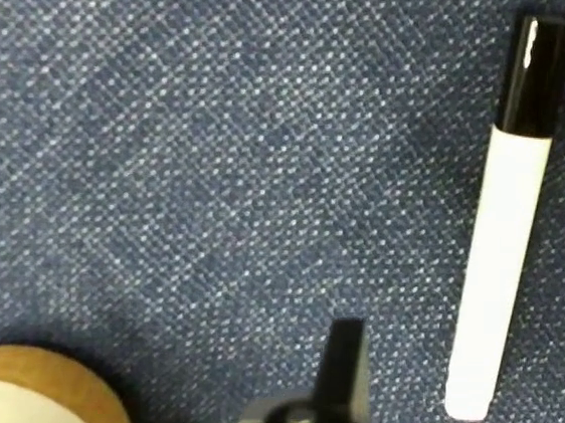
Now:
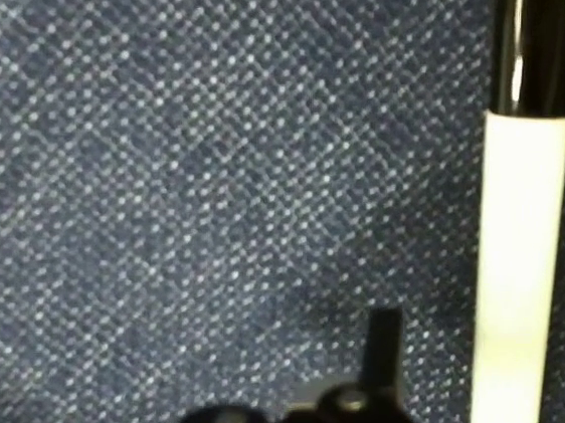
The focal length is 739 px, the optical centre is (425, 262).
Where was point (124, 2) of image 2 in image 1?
[241, 18]
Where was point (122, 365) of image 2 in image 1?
[199, 281]
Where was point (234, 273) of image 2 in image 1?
[293, 221]
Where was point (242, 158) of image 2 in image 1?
[311, 138]
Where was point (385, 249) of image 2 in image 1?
[406, 215]
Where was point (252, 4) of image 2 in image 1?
[335, 30]
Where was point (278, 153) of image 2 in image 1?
[338, 137]
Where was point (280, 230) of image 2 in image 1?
[332, 193]
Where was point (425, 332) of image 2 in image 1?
[428, 277]
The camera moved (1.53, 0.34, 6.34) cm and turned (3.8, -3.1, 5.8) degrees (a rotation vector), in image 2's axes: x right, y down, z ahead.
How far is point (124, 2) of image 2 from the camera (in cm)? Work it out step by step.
Match in image 1: (241, 18)
Lens distortion: small
With the camera's turn undone = (241, 18) rotated by (-3.8, 3.1, -5.8) degrees = (265, 91)
Disparity in x = 265 − 124 = 141 px
Pixels from centre = 265 − 425 = -160 px
Depth = (focal length × move right − pixels from centre × move ahead) / disparity = (739 × 1.53 − (-160) × 6.34) / 141 = (1130.67 − (-1014.4)) / 141 = 2145.07 / 141 = 15.2 cm
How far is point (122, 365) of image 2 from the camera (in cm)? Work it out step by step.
Match in image 1: (199, 281)
Lens distortion: small
With the camera's turn undone = (199, 281) rotated by (-3.8, 3.1, -5.8) degrees = (247, 350)
Disparity in x = 247 − 122 = 125 px
Pixels from centre = 247 − 425 = -178 px
Depth = (focal length × move right − pixels from centre × move ahead) / disparity = (739 × 1.53 − (-178) × 6.34) / 125 = (1130.67 − (-1128.52)) / 125 = 2259.19 / 125 = 18.1 cm
